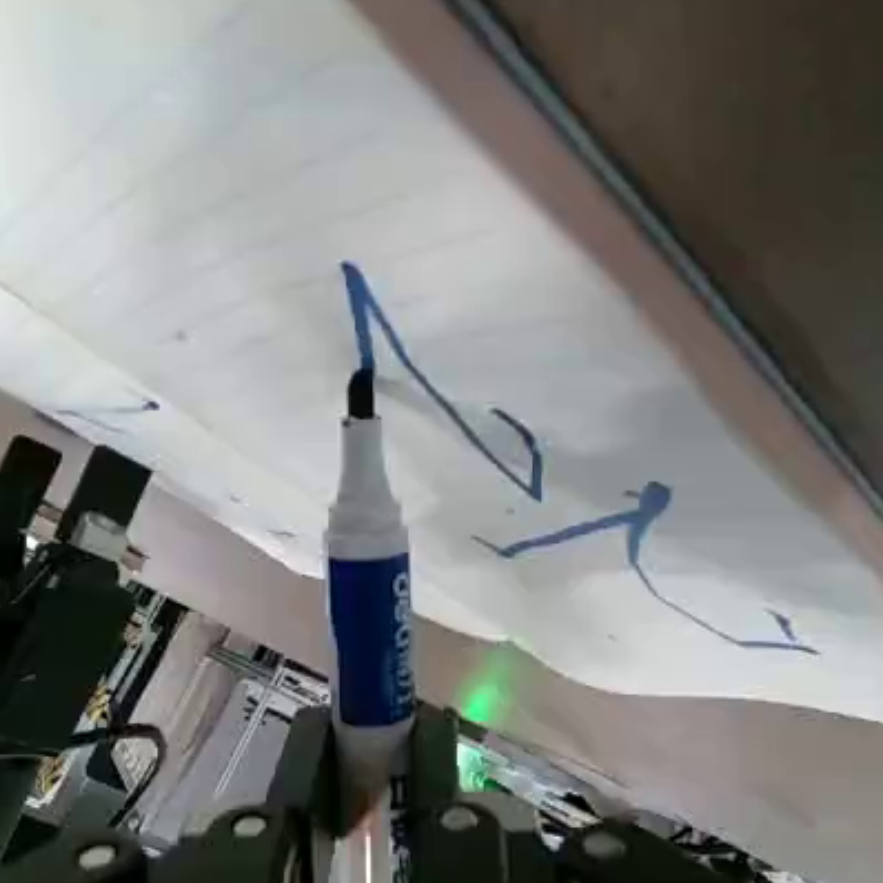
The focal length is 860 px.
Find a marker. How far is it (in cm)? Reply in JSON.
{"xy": [369, 564], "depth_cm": 13.2}
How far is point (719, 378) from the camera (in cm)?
10.2
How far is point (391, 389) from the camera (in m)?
0.139
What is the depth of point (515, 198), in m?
0.087
